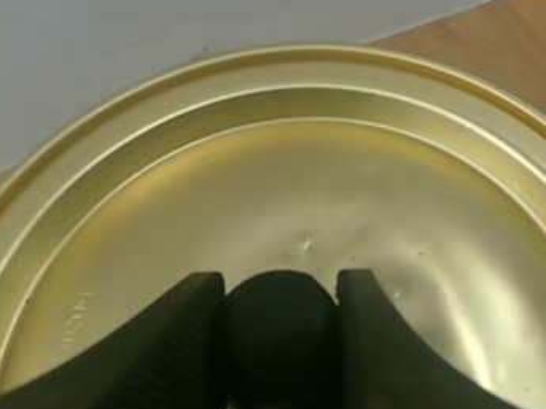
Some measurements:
The distance between the lens and point [174, 10] is 12.1 in.
Point [72, 62] is at a depth of 12.5 in.
The z-distance from the camera to point [144, 342] is 3.7 in.
Taking depth into account, point [72, 62] and point [144, 342] are 10.0 in apart.
As the crow flies, point [46, 97] to point [179, 48] is 2.8 in.
The image puts point [187, 35] at a depth of 12.7 in.
Taking depth into account, point [174, 10] and point [355, 11] are 4.1 in apart.
In this image, the depth of point [355, 11] is roughly 13.6 in.
